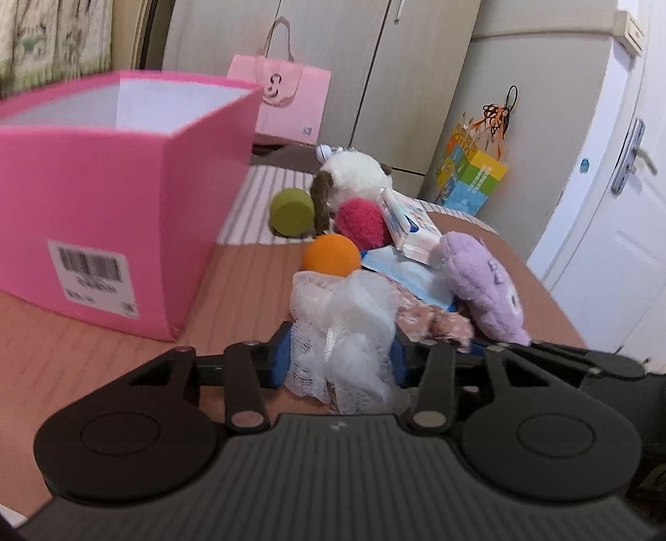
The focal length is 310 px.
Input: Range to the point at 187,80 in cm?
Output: 29.9 cm
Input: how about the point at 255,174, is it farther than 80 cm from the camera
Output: nope
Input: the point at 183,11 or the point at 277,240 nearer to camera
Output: the point at 277,240
